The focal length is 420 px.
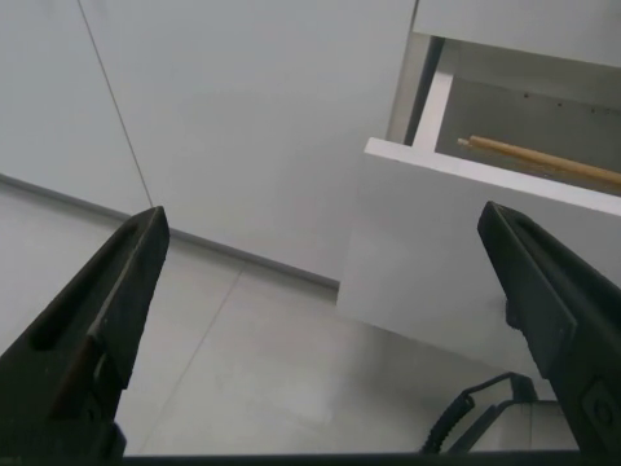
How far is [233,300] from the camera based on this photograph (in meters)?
0.790

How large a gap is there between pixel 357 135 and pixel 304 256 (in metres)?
0.263

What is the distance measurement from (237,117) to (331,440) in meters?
0.499

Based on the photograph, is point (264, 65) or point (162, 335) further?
point (162, 335)

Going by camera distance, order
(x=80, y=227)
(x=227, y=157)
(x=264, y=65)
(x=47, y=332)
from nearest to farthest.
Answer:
(x=47, y=332)
(x=264, y=65)
(x=227, y=157)
(x=80, y=227)

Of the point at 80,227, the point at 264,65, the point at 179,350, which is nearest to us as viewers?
the point at 264,65

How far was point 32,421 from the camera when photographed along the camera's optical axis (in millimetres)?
62

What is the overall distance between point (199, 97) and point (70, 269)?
1.681 ft

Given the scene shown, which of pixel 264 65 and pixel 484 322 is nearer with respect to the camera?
pixel 484 322

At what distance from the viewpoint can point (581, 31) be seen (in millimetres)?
359

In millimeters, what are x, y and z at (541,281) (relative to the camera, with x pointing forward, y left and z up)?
(99, -53, -11)

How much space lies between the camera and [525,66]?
1.935ft

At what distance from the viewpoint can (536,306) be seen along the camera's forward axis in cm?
10.2

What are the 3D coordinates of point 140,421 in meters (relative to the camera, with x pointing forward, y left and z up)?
(0.655, 0.275, -0.303)

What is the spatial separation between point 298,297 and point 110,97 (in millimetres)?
460

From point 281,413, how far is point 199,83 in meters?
0.509

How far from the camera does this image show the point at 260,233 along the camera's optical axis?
700 mm

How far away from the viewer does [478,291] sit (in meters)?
0.371

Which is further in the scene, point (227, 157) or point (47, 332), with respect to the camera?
point (227, 157)

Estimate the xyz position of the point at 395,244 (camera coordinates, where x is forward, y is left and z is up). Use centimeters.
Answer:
(36.3, -7.1, -0.9)

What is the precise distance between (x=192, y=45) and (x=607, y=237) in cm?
45.1

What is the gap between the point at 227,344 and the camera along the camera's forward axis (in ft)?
2.414

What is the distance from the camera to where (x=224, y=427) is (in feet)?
2.142
